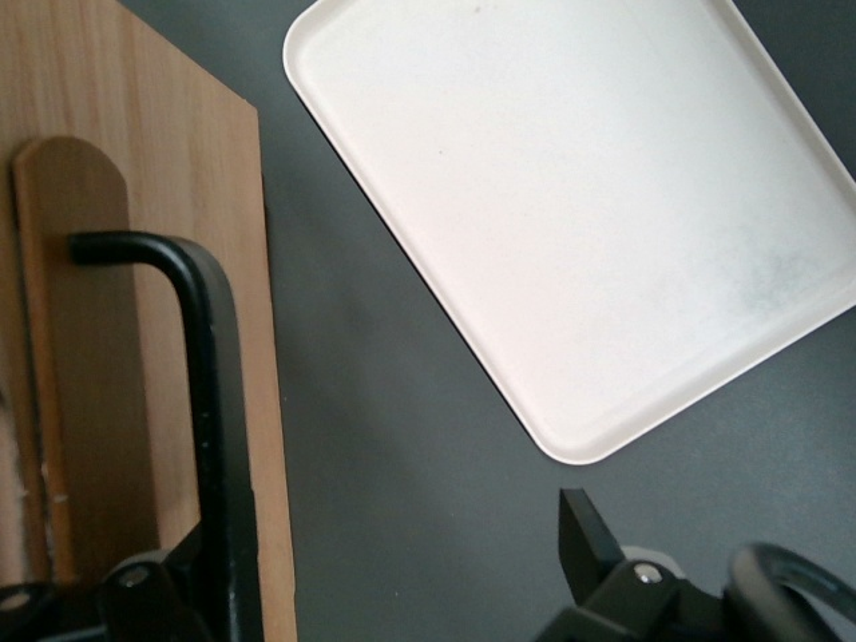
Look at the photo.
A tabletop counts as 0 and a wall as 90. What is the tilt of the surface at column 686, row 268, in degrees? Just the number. 0
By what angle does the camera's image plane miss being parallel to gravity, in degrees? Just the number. 81
